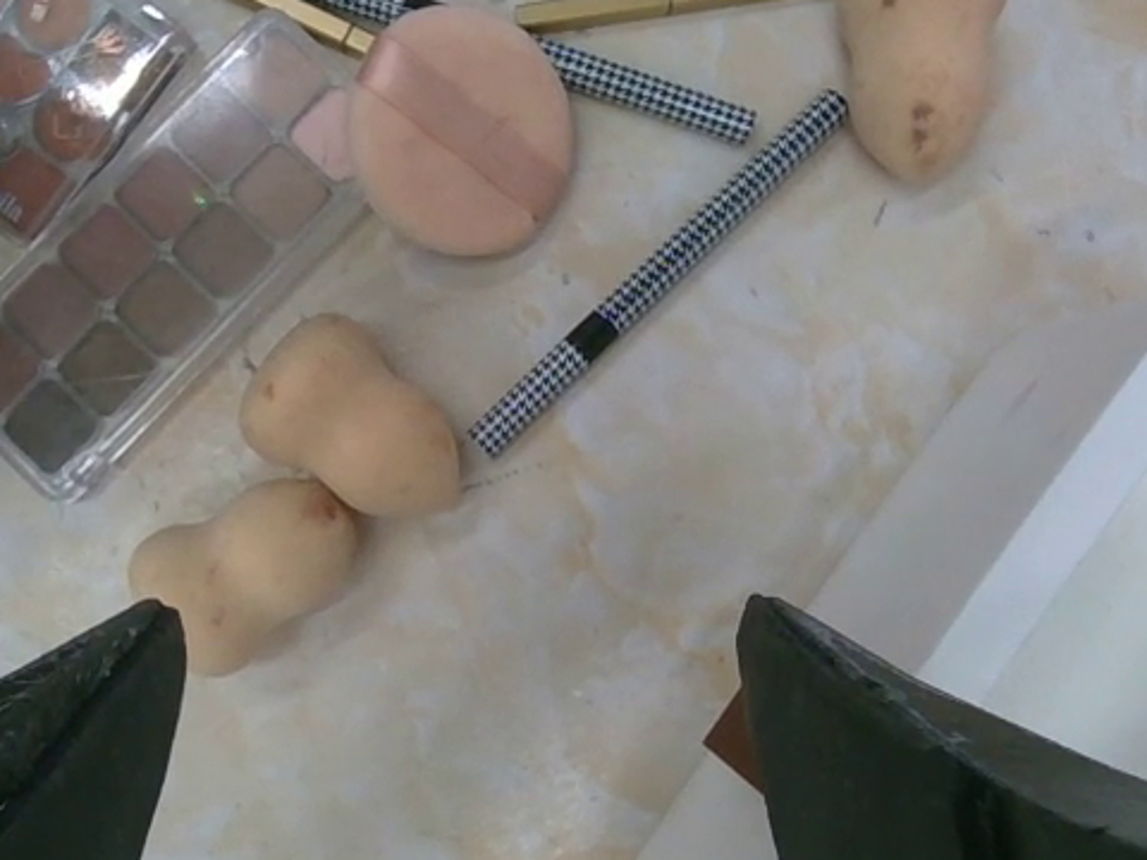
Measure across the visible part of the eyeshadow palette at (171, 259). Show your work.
Actual span ≈ 5.6 cm
Edge pixels: (91, 181), (245, 331)
Span in the image = √((245 − 91)² + (331 − 181)²) = 215 px
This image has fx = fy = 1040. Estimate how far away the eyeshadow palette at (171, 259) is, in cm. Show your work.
Depth = focal length × actual span / span in the image = 1040 × 5.6 / 215 = 27.1 cm
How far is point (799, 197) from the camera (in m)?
0.27
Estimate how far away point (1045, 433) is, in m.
0.21
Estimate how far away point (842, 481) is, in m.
0.27
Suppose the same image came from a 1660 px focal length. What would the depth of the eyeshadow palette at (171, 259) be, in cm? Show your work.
Depth = focal length × actual span / span in the image = 1660 × 5.6 / 215 = 43.2 cm
